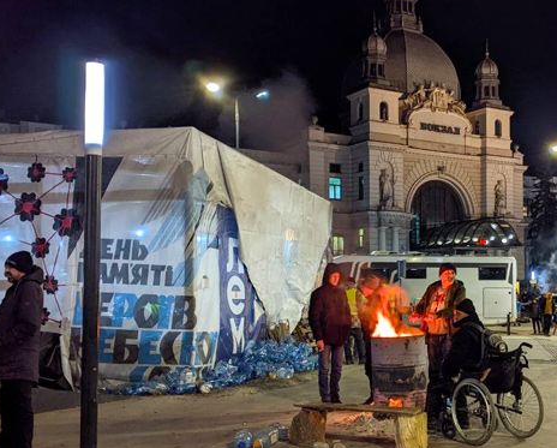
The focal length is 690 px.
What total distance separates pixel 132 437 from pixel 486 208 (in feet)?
177

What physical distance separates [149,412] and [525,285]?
48.0 m

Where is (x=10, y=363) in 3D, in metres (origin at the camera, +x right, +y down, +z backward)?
(-2.63, 1.36, -6.80)

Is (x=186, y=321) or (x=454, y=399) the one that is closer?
(x=454, y=399)

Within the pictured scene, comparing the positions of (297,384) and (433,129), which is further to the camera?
(433,129)

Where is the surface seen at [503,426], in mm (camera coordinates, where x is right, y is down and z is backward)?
(2756, 2483, -8455)

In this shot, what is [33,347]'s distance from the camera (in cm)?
692

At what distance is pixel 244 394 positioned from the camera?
1080 centimetres

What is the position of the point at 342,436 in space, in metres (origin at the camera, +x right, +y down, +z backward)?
(0.72, 2.37, -7.72)

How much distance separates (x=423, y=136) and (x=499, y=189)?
836 cm

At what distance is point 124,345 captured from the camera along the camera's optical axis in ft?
35.5

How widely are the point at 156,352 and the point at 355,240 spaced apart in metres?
43.7

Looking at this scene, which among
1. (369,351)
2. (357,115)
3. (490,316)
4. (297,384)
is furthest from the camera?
(357,115)

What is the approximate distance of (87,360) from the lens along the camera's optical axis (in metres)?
5.58

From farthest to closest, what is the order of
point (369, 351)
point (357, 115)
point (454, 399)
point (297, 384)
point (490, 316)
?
1. point (357, 115)
2. point (490, 316)
3. point (297, 384)
4. point (369, 351)
5. point (454, 399)

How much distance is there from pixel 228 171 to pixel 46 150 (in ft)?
9.75

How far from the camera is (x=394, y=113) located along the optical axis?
55.3 meters

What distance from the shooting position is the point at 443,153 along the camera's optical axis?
57029mm

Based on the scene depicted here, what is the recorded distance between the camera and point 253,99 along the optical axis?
54962 mm

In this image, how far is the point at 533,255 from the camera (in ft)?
215

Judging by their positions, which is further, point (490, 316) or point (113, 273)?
point (490, 316)

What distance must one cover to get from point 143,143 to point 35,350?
465cm

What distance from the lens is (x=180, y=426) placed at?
840 cm
